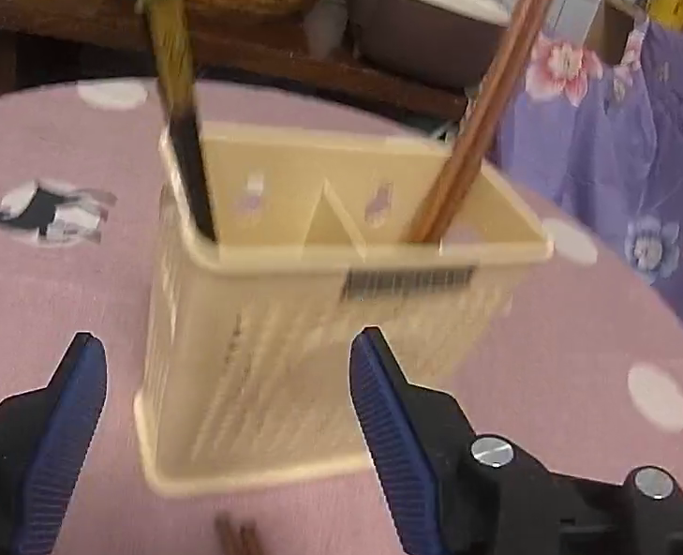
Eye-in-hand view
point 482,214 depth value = 25.2cm
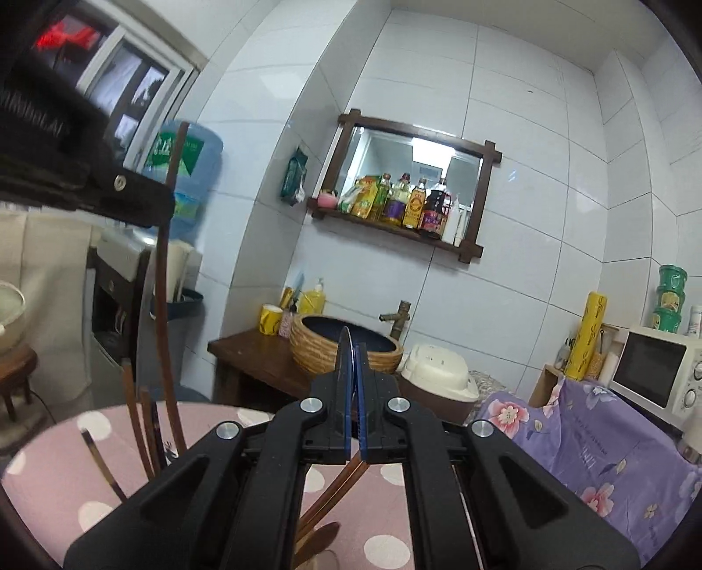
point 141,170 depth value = 76.3cm
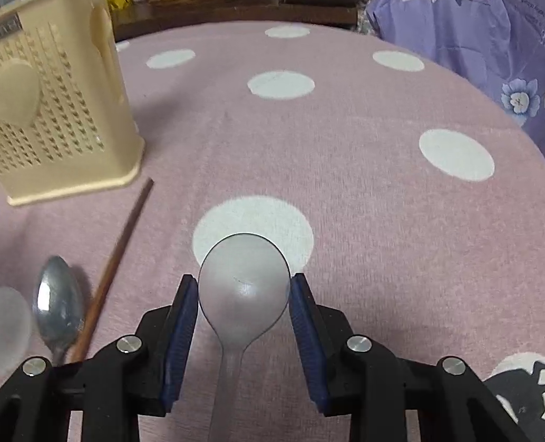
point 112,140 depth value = 20.4cm
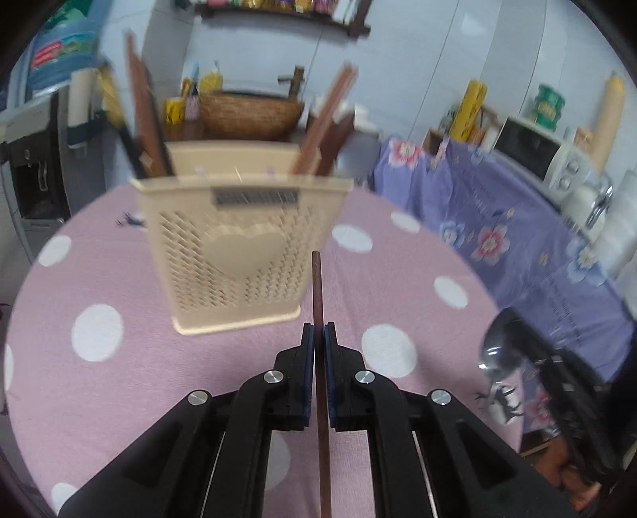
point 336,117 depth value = 19.6cm
